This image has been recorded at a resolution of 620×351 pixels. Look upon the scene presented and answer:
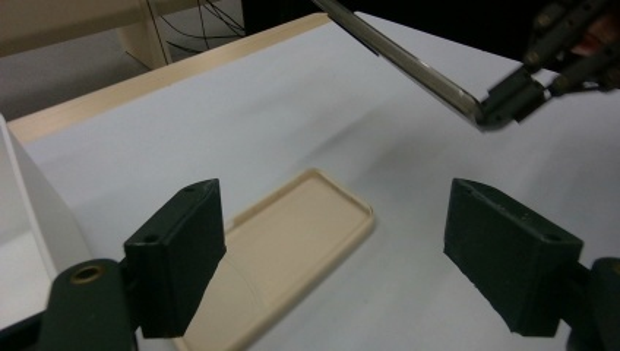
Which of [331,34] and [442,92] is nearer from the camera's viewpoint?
[442,92]

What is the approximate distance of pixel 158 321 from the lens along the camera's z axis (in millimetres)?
69

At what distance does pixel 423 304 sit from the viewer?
21.6 cm

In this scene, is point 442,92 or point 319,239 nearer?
point 442,92

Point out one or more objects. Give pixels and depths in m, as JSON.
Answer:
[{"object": "dark phone case", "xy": [398, 60], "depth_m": 0.209}, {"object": "tan phone case", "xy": [284, 253], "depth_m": 0.241}]

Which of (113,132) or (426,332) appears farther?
(113,132)

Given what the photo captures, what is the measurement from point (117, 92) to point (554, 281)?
20.42 inches

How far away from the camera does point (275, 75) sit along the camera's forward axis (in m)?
0.44

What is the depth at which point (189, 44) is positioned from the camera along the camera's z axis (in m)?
2.00

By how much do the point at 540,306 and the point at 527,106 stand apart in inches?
6.89

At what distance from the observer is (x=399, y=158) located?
1.058ft

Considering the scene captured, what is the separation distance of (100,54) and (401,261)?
7.820 feet

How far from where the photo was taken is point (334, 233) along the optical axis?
255 mm

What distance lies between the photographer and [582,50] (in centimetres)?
19.6

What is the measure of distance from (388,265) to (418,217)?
5.7 cm

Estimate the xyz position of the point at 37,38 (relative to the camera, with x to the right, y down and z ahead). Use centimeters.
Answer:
(-112.6, -56.7, 130.4)

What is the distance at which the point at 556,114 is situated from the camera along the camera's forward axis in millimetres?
381

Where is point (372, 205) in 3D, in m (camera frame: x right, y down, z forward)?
(0.055, 0.026, 0.278)
